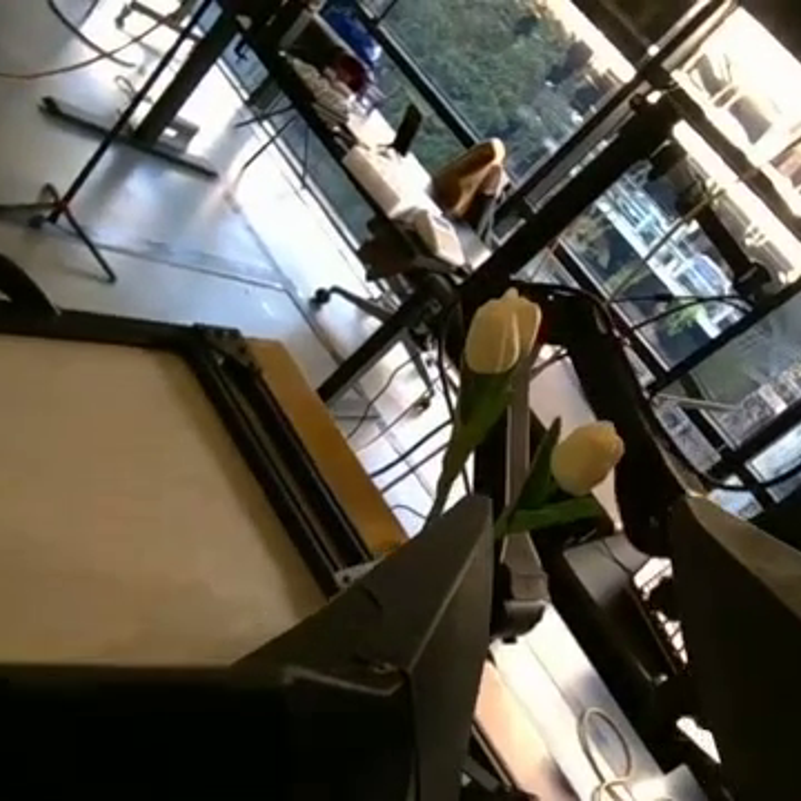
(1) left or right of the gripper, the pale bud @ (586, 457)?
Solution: right
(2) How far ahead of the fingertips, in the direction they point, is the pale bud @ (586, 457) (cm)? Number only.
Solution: 26.8
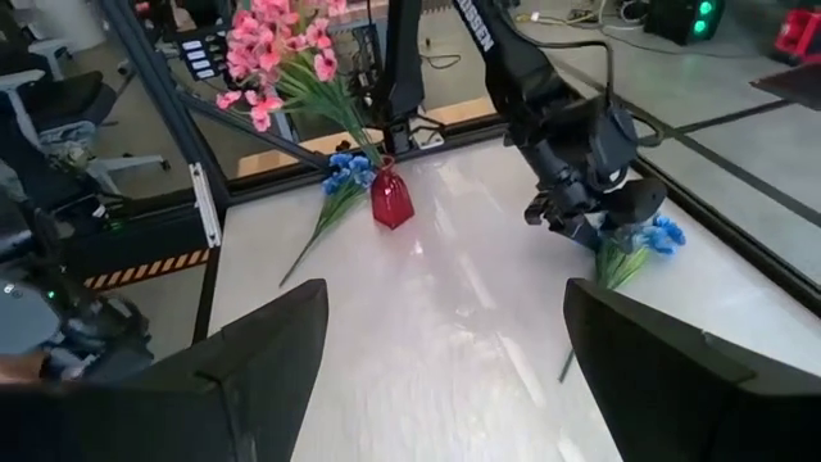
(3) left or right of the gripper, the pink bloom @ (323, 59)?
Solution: left
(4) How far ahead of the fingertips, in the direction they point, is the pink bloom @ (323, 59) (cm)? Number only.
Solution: 41.0
